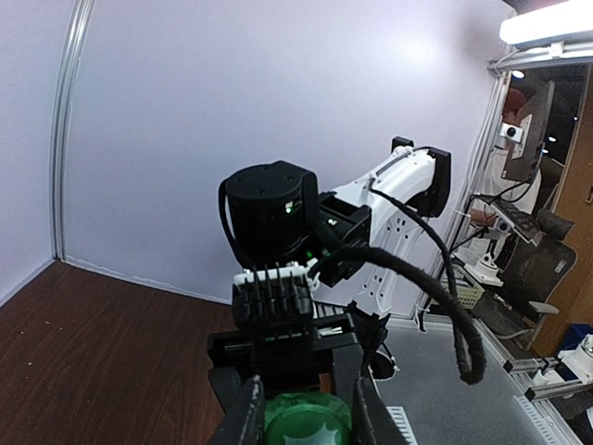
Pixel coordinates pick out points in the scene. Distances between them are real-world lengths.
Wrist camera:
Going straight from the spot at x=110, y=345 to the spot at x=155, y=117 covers 482 mm.
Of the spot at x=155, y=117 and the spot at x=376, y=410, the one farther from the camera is the spot at x=155, y=117.
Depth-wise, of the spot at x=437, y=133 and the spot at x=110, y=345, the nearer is the spot at x=110, y=345.
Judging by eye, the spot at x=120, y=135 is 612 mm from the camera.
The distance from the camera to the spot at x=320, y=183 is 688 mm.
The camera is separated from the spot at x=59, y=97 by 538 mm.
